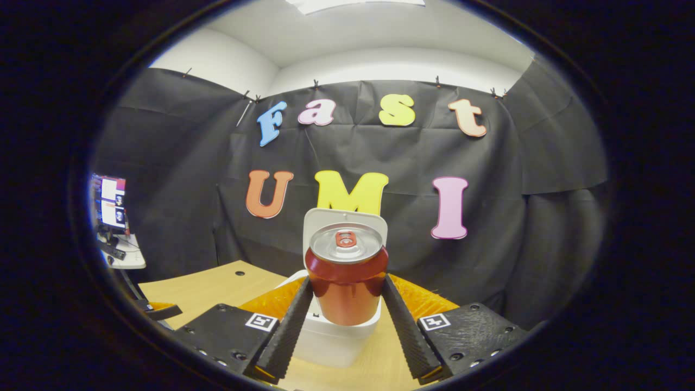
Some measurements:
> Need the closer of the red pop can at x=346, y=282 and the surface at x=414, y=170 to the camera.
the red pop can at x=346, y=282
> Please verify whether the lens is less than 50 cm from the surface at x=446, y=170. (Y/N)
N
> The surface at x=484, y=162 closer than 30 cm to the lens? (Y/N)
N
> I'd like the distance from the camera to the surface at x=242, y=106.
101.9 cm
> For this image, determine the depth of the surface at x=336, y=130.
86.5 cm
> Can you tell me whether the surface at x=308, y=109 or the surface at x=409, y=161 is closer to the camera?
the surface at x=409, y=161
